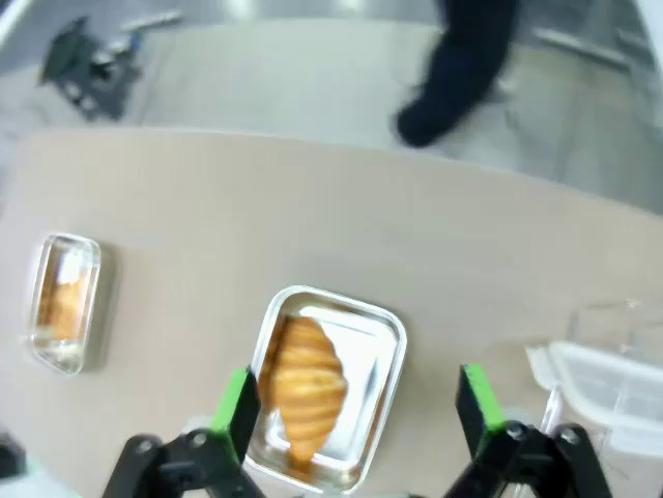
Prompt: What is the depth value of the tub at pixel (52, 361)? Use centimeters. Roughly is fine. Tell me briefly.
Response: Roughly 43 centimetres.

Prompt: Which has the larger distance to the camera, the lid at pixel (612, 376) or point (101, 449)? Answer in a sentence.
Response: Point (101, 449) is further.

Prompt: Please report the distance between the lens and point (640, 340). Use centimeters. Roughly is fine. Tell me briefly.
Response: Approximately 31 centimetres.

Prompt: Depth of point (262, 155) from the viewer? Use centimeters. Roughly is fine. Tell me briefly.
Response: Around 43 centimetres.

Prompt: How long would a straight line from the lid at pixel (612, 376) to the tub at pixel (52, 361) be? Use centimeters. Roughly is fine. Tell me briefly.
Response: Roughly 73 centimetres.

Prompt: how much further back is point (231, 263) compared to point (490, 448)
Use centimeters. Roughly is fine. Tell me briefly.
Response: Just about 33 centimetres.

